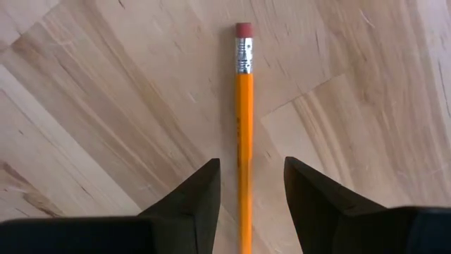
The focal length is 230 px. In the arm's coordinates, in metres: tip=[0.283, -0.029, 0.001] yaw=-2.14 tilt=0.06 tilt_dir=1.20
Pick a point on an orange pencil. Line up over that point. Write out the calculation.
Orange pencil: at (244, 127)
Spot straight below the gripper: (251, 155)
Gap right in the picture ≈ -0.003 m
Gap up in the picture ≈ 0.016 m
Picture right, in the arm's axes = (cos(yaw), sin(yaw)) = (cos(-2.14), sin(-2.14)) = (-0.539, -0.842)
Picture up, in the arm's axes = (-sin(yaw), cos(yaw)) = (0.842, -0.539)
Move = gap right × picture right + gap up × picture up = -0.003 × (-0.539, -0.842) + 0.016 × (0.842, -0.539) = (0.015, -0.006) m
Target = tip + move = (0.283, -0.029) + (0.015, -0.006) = (0.298, -0.035) m
Length of the move = √(0.015² + (-0.006)²) = 0.016 m
Lined up before the move (within 0.02 m)? 0.016 < 0.02, so yes
